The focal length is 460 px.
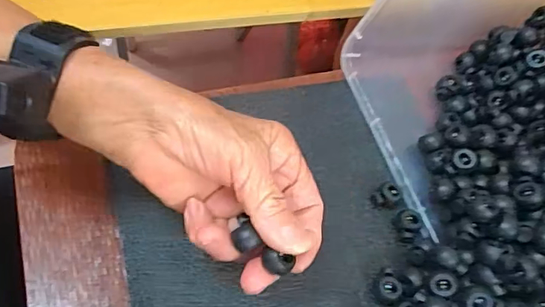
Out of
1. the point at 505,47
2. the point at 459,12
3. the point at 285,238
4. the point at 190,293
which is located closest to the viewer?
the point at 285,238

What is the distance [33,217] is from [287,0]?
291 millimetres

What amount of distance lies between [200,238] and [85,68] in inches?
4.44

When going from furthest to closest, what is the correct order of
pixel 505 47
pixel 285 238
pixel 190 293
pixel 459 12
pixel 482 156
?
pixel 459 12 > pixel 505 47 > pixel 482 156 > pixel 190 293 > pixel 285 238

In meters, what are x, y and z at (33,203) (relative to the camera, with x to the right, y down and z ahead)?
(-0.166, 0.034, 0.299)

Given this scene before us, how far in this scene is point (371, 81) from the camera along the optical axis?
39.6cm

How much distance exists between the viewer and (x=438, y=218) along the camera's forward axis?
13.16 inches

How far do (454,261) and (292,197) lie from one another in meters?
0.117

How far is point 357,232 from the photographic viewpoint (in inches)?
13.07

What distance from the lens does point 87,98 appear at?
0.803 feet

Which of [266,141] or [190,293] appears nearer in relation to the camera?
[266,141]

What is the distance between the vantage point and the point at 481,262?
0.992ft

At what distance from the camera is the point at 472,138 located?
1.194 ft

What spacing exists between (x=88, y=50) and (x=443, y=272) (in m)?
0.250

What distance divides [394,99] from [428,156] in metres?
0.061

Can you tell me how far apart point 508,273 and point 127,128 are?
0.243 meters

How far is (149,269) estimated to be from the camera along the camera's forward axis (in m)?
0.285

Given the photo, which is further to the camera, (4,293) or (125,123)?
(4,293)

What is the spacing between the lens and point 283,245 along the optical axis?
8.99 inches

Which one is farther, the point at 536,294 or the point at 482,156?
the point at 482,156

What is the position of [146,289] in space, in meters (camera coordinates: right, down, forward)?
(-0.080, 0.086, 0.277)

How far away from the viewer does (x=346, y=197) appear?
0.345 metres

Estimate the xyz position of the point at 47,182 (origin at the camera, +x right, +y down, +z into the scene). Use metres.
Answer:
(-0.160, 0.020, 0.309)
